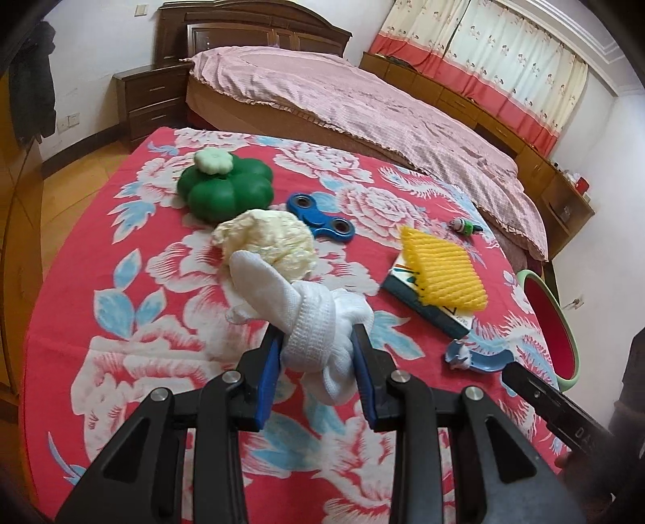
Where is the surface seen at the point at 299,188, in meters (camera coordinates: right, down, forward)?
(-0.022, -0.085, 0.262)

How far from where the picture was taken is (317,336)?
9.7 cm

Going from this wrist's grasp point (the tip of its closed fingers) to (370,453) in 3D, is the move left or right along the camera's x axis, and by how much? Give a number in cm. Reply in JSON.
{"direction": "right", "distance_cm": 3.2}

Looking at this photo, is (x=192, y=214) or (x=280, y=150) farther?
(x=280, y=150)

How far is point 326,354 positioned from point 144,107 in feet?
5.201

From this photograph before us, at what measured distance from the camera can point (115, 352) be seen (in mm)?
113

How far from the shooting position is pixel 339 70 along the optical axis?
1.488m

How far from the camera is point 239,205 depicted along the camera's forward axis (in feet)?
0.649

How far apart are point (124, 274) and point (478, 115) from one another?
317.8cm

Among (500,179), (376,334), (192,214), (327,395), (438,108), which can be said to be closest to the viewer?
(327,395)

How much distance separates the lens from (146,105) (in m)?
0.916

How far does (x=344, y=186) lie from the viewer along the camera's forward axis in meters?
0.291

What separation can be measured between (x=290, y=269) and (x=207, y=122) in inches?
53.00

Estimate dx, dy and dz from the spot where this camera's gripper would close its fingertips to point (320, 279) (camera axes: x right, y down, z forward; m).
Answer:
(0.001, -0.025, 0.063)

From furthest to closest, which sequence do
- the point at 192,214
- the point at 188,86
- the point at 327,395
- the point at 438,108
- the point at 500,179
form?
the point at 438,108 → the point at 188,86 → the point at 500,179 → the point at 192,214 → the point at 327,395

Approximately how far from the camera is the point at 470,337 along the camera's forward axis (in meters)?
0.197

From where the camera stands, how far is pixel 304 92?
0.813 m

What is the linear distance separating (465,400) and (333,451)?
0.097m

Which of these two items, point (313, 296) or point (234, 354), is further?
point (234, 354)

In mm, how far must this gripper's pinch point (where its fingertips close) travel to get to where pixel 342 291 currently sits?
25

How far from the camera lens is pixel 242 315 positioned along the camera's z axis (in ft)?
0.417

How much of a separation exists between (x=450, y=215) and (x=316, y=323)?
0.321 metres

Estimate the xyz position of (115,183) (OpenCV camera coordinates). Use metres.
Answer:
(-0.232, -0.095, 0.198)

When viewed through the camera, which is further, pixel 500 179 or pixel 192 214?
pixel 500 179

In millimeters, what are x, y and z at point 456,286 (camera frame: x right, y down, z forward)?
(112, 16, 179)

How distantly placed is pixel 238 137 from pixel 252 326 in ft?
0.918

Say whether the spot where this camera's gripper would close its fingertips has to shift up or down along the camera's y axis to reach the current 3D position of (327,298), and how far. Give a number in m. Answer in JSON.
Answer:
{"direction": "up", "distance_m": 0.021}
